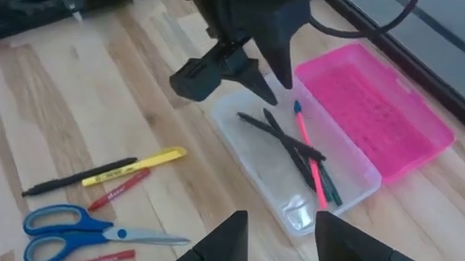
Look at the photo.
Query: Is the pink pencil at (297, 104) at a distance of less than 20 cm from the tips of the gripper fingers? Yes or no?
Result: No.
